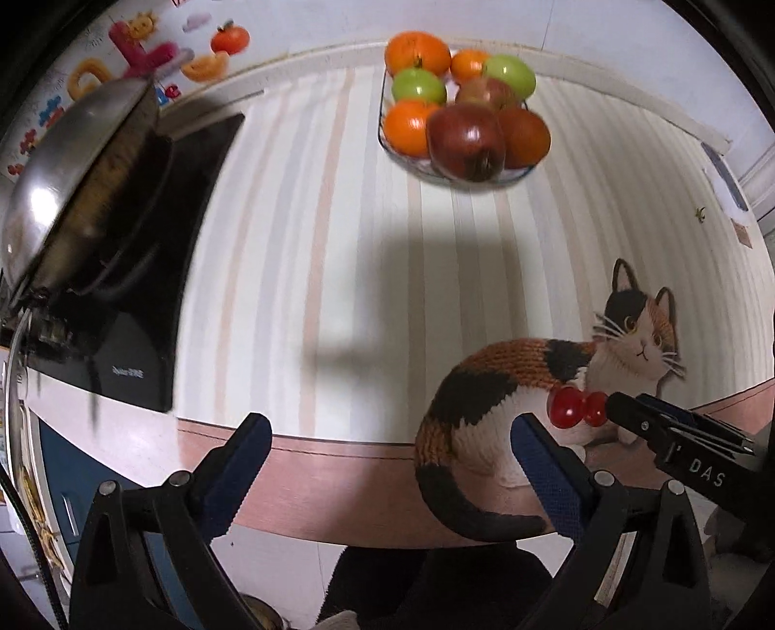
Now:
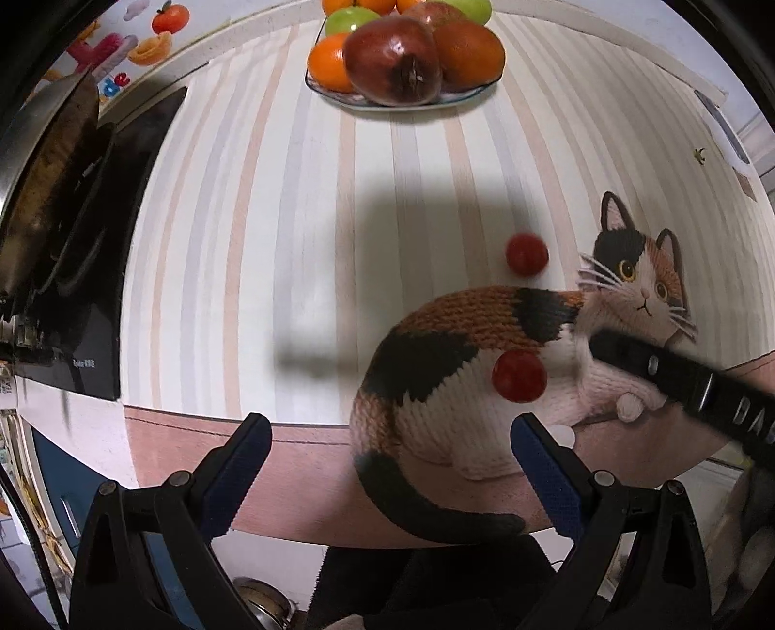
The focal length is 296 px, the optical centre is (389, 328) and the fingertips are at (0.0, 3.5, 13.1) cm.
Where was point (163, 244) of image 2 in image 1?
[233, 269]
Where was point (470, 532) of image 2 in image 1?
[503, 531]
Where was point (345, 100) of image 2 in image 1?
[414, 164]
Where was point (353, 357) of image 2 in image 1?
[421, 389]
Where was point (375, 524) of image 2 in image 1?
[426, 526]
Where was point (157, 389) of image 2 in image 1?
[220, 407]
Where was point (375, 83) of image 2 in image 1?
[455, 164]
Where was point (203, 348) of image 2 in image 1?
[278, 373]
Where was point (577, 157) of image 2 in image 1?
[596, 224]
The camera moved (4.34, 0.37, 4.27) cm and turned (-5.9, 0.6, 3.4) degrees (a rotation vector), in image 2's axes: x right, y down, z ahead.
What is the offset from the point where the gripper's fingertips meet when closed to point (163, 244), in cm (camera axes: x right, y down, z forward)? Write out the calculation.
Same point in image 1: (233, 269)
Lens distortion: too large to triangulate
Depth by eye ≈ 19.6 cm
Right of the camera ≈ -19.7 cm
Down from the camera ≈ -7.4 cm
Offset = (right, down, depth) − fingertips = (-19.7, -7.4, 19.6) − (0.0, 3.5, 13.1) = (-19.7, -10.9, 6.5) cm
Is that point where the fingertips would close? no
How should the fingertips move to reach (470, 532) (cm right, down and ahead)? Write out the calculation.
Same point in image 1: (503, 531)
Lens distortion: too large to triangulate
Depth by eye ≈ 14.9 cm
Right of the camera ≈ 5.1 cm
Down from the camera ≈ 12.8 cm
Offset = (right, down, depth) − fingertips = (5.1, 12.8, 14.9) − (0.0, 3.5, 13.1) = (5.1, 9.3, 1.8) cm
Is that point where the fingertips would close? no
